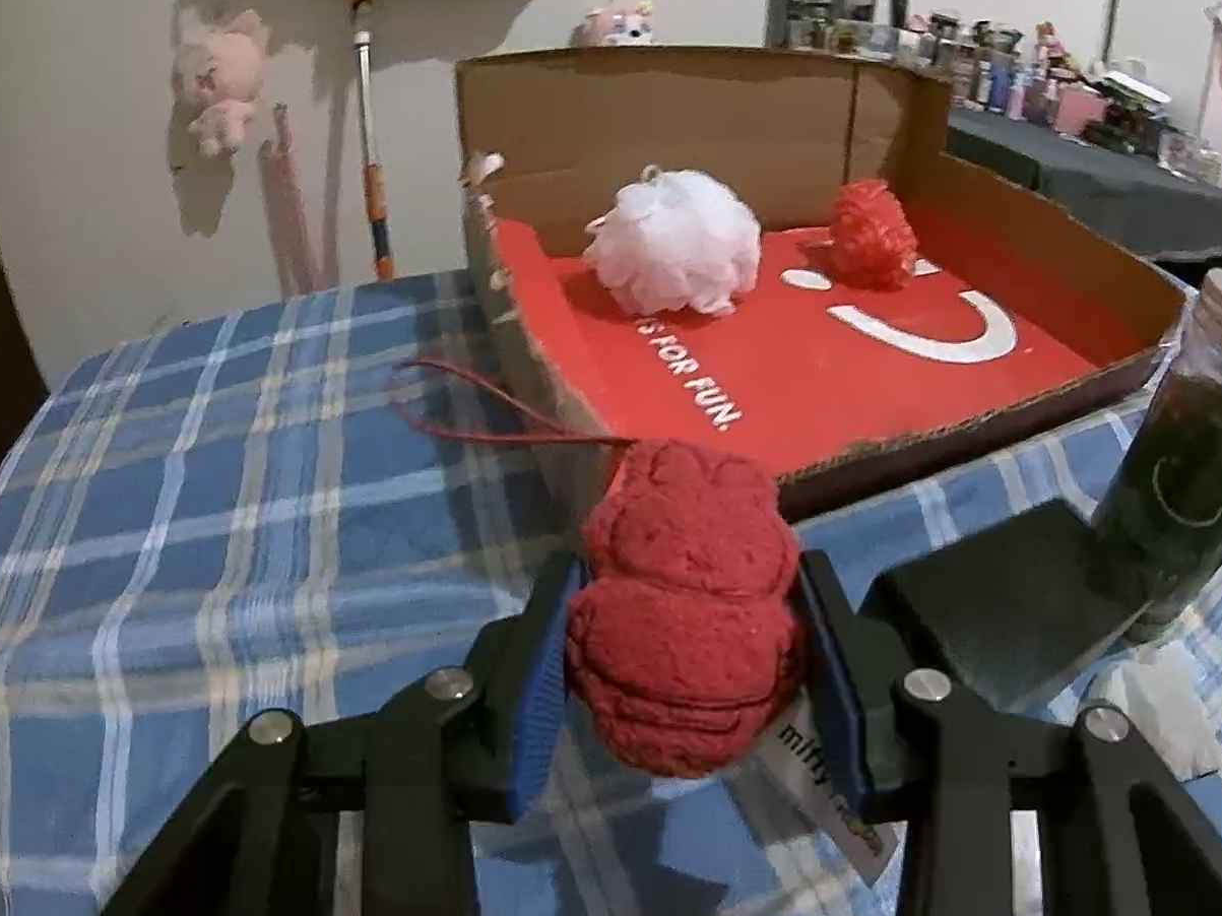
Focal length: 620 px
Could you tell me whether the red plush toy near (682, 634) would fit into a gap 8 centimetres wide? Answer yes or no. Yes.
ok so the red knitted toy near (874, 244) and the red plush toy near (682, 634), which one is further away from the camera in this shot The red knitted toy.
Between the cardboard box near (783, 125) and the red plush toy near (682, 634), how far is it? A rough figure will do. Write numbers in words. Forty centimetres.
